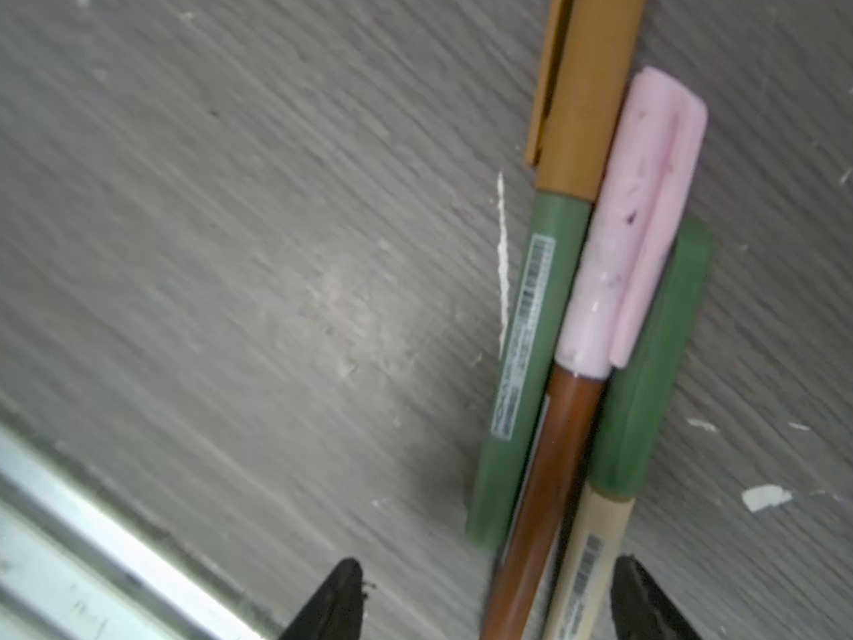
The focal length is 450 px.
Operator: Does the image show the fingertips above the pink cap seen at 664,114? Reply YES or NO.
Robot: NO.
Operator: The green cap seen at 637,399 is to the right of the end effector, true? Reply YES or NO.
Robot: YES.
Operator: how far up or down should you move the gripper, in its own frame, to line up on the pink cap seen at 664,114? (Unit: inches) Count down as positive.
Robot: -3
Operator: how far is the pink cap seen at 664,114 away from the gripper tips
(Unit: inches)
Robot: 4
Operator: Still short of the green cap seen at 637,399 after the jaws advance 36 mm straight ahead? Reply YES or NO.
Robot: NO.
